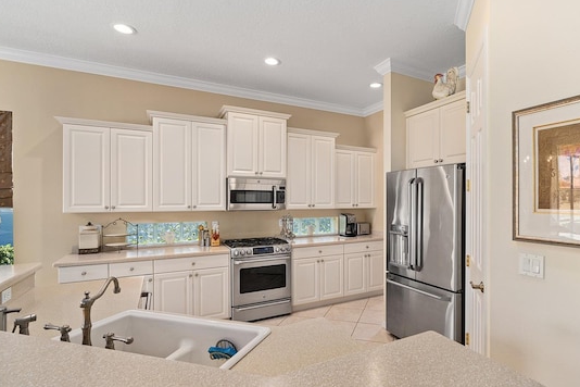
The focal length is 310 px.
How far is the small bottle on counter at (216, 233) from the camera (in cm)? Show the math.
Opposite edges: (215, 221), (215, 246)
Physical size ≈ 30.7 cm
Size in pixels = 246 − 221 = 25 px
Depth = focal length × physical size / size in pixels = 310 × 30.7 / 25 = 380.7 cm
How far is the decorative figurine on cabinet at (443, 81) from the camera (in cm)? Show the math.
Opposite edges: (456, 67), (434, 99)
Physical size ≈ 37.6 cm
Size in pixels = √((456 − 434)² + (99 − 67)²) = 39 px
Depth = focal length × physical size / size in pixels = 310 × 37.6 / 39 = 298.9 cm
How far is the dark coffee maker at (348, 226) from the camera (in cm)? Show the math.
Opposite edges: (347, 213), (347, 236)
Physical size ≈ 35.3 cm
Size in pixels = 236 − 213 = 23 px
Depth = focal length × physical size / size in pixels = 310 × 35.3 / 23 = 475.8 cm
